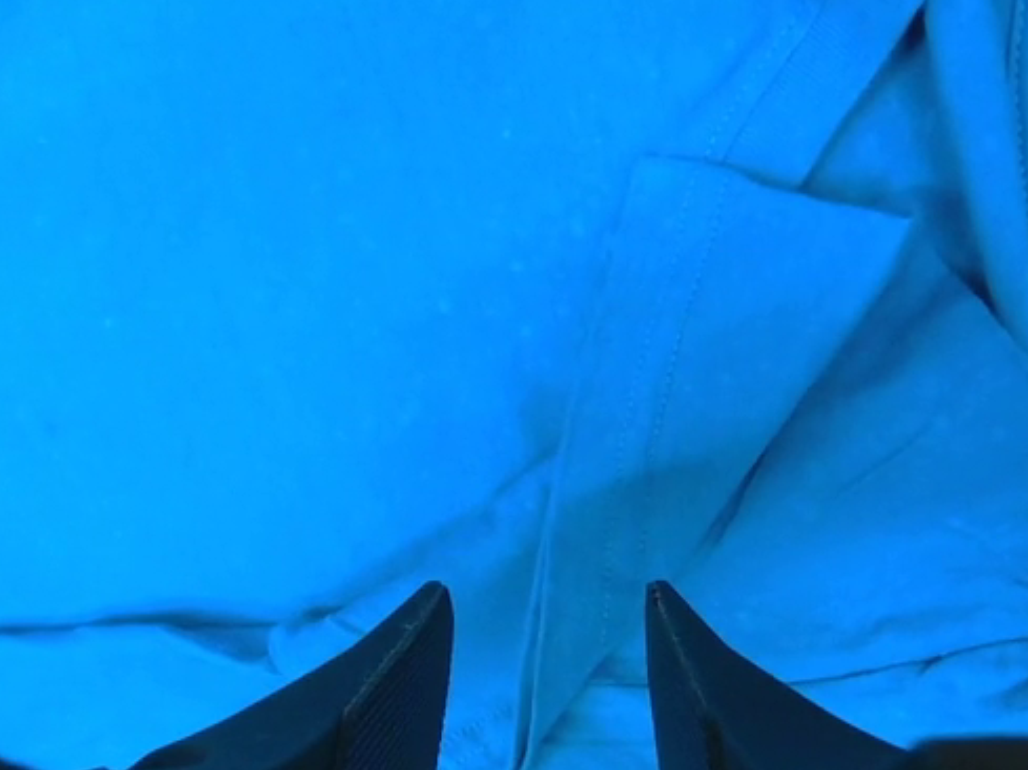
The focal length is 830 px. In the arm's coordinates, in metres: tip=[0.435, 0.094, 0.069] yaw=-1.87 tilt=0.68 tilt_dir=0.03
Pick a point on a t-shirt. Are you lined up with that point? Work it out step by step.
T-shirt: at (545, 299)
Spot straight below the gripper: (590, 544)
Gap right in the picture ≈ -0.013 m
Gap up in the picture ≈ 0.052 m
Picture right, in the arm's axes = (cos(yaw), sin(yaw)) = (cos(-1.87), sin(-1.87)) = (-0.295, -0.956)
Picture up, in the arm's axes = (-sin(yaw), cos(yaw)) = (0.956, -0.295)
Move = gap right × picture right + gap up × picture up = -0.013 × (-0.295, -0.956) + 0.052 × (0.956, -0.295) = (0.054, -0.003) m
Goal = tip + move = (0.435, 0.094) + (0.054, -0.003) = (0.489, 0.091) m
Length of the move = √(0.054² + (-0.003)²) = 0.054 m
Lined up (within 0.02 m)? 0.054 ≥ 0.02, so no
